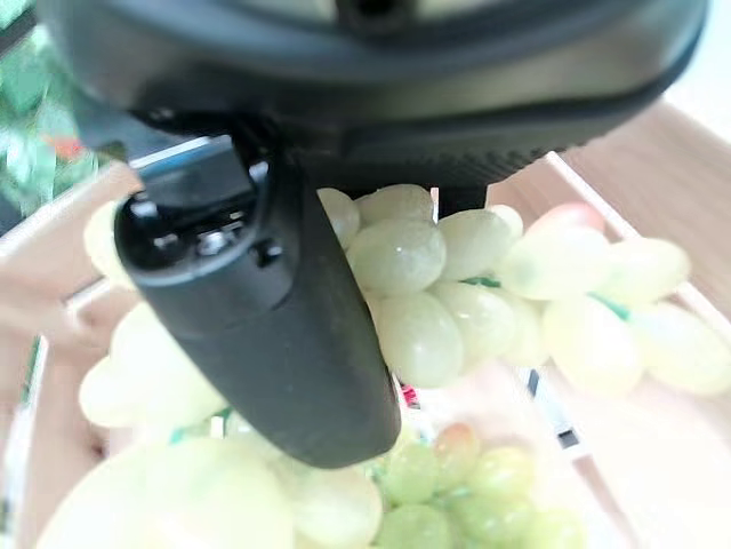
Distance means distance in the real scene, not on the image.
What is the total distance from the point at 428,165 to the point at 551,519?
0.14m

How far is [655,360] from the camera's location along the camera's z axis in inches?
4.18

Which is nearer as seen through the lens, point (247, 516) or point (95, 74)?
point (95, 74)

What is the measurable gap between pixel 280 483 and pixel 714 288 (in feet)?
0.48

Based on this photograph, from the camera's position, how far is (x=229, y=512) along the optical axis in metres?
0.07

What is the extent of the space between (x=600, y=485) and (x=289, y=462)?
14.7cm

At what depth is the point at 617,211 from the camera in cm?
13.3

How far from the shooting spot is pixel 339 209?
91 millimetres

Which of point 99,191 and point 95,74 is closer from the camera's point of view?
point 95,74

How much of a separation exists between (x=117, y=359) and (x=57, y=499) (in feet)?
0.56

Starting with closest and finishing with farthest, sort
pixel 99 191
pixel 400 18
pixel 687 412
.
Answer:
pixel 400 18
pixel 687 412
pixel 99 191

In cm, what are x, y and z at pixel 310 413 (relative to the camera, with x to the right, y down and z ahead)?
(-1.1, 2.6, 6.9)

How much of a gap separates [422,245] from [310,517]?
69mm

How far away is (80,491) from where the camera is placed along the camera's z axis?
0.08 m

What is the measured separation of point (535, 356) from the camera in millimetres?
108

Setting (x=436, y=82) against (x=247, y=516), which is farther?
(x=247, y=516)

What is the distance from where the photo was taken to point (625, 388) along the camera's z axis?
0.337 ft

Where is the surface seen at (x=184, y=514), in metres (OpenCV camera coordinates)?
(-0.035, 0.044, 0.066)

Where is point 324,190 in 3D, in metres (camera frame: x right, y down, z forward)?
(-0.010, -0.025, 0.092)

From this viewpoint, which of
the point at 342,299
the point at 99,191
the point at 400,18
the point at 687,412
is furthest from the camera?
the point at 99,191

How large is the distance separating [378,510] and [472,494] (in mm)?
61

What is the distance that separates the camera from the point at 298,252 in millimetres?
55

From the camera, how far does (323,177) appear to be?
0.08m
